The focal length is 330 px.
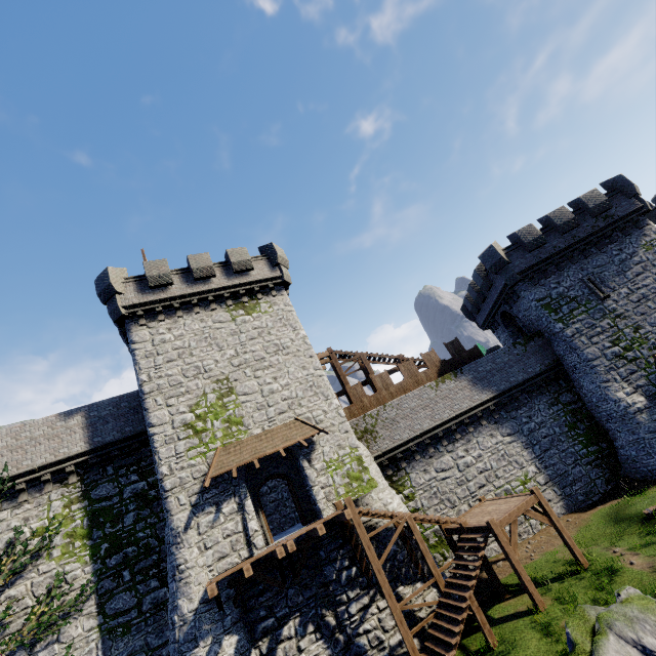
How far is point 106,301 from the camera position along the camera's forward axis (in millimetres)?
19016

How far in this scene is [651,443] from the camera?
1852 cm

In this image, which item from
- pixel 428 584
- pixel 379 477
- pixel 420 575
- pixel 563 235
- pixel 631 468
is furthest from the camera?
pixel 563 235

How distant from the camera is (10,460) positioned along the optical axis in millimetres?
16188

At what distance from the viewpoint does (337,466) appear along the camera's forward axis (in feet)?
56.6

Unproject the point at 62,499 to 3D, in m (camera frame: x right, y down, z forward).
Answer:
(-13.18, 8.51, 16.25)

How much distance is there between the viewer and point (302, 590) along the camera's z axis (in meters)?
14.5

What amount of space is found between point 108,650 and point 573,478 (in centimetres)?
2545

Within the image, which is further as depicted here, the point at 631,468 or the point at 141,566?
the point at 631,468

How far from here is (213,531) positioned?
14562 millimetres

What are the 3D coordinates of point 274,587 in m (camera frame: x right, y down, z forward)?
(-2.36, 11.41, 14.40)

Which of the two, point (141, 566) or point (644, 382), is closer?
point (141, 566)

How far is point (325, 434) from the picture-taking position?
1803 cm

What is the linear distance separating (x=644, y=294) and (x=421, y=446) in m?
17.5

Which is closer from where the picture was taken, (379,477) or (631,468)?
(379,477)

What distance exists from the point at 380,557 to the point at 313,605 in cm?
356

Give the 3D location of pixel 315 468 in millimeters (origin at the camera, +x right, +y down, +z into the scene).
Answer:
(-662, 7285, 16953)

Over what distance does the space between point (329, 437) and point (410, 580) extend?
729 centimetres

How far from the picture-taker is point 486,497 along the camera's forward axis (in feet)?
64.0

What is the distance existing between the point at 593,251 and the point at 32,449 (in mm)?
36119

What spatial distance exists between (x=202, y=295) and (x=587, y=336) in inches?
977

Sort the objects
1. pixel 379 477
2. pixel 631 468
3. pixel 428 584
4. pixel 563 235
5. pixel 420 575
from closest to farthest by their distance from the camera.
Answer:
pixel 428 584 → pixel 420 575 → pixel 379 477 → pixel 631 468 → pixel 563 235

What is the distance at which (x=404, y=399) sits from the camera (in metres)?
21.6
